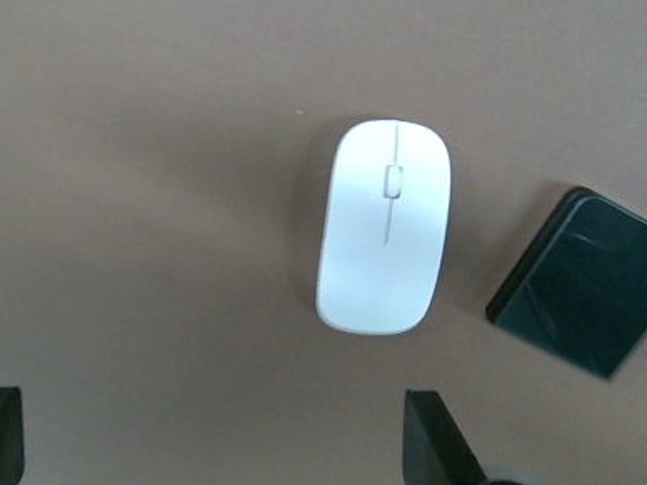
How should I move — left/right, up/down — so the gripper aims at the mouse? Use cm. Roughly 7.0 cm right and 2.1 cm up.
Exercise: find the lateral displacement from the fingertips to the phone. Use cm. My estimate is 17.6 cm right.
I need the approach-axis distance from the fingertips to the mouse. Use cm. Looks like 13.8 cm.
